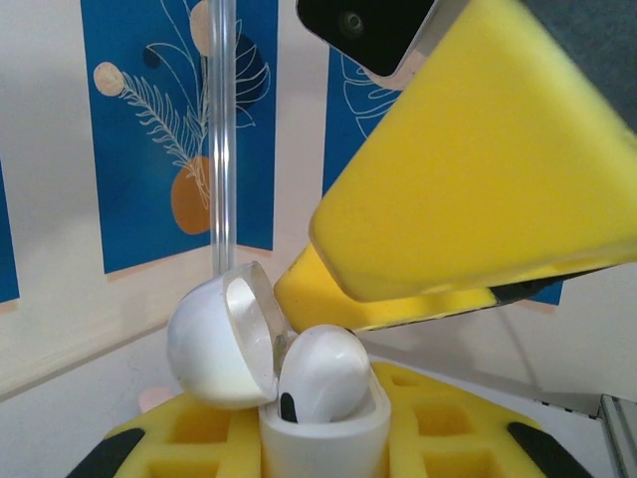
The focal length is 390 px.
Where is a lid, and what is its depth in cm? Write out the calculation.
Pixel: (229, 329)
Edges: (202, 284), (255, 405)
Size in the image = √((255 - 202)² + (405 - 284)²) = 132 px
Real size ≈ 2.0 cm
Depth = focal length · real size / size in the image = 390 · 2.0 / 132 = 5.9 cm
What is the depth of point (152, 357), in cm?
63.7
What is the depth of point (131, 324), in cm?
70.5
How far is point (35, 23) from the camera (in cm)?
50.7
